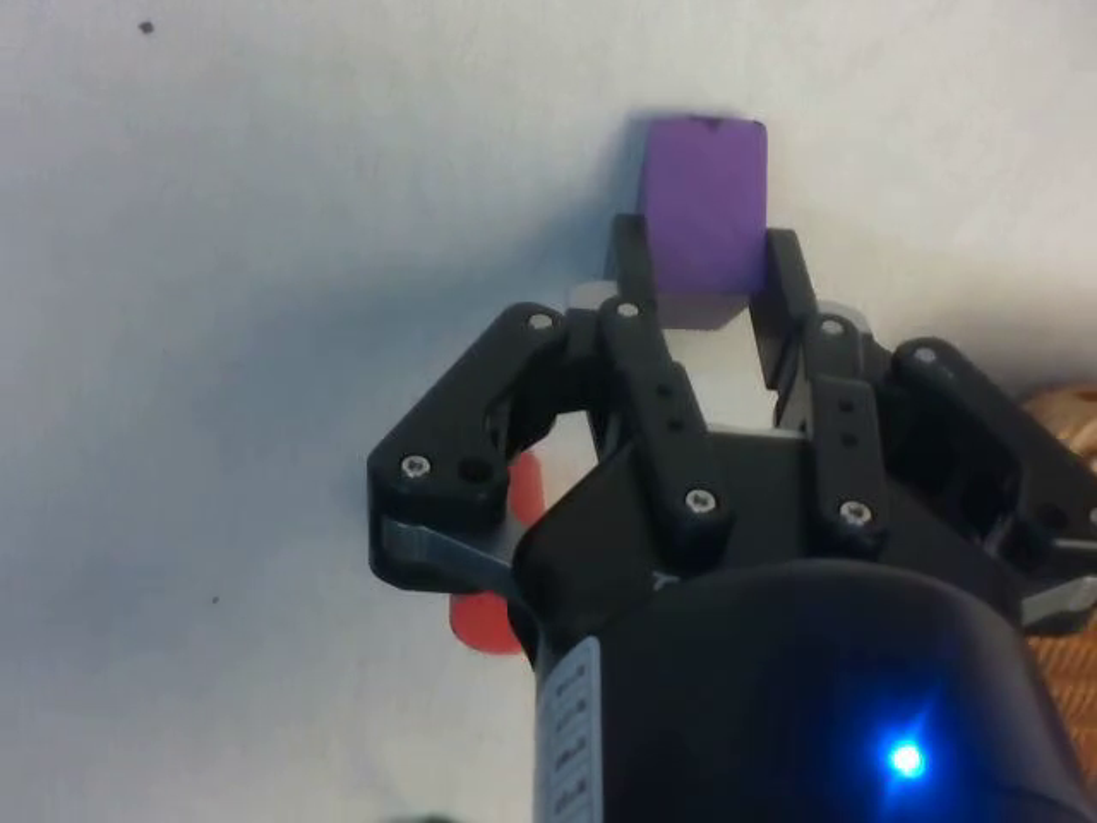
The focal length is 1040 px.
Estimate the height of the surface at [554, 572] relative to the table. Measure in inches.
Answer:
5.9 in
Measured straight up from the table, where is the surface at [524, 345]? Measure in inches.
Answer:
3.7 in
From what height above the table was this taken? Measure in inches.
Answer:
9.7 in
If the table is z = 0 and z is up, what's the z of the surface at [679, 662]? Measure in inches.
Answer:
6.9 in
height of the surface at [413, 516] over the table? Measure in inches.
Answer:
5.2 in
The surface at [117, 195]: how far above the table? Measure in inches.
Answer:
0.0 in
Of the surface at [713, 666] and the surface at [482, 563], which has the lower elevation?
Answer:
the surface at [482, 563]
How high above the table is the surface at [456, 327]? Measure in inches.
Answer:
0.0 in
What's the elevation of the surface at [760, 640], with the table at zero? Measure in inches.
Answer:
6.8 in
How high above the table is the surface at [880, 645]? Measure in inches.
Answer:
6.9 in
